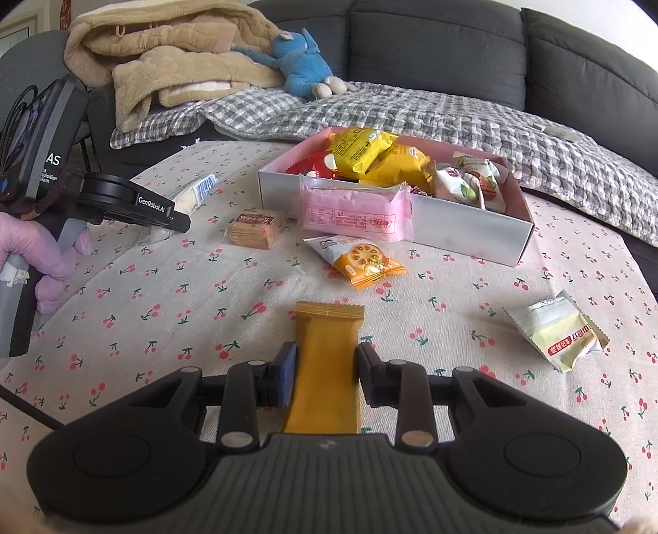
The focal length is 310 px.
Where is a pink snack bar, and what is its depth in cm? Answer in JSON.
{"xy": [362, 212], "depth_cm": 22.6}
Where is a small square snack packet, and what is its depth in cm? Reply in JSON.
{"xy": [556, 327], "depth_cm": 16.5}
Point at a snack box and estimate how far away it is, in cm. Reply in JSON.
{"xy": [446, 225], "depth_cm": 23.8}
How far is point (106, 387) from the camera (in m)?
0.156
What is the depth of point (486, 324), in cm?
18.9
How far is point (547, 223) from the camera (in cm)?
29.9
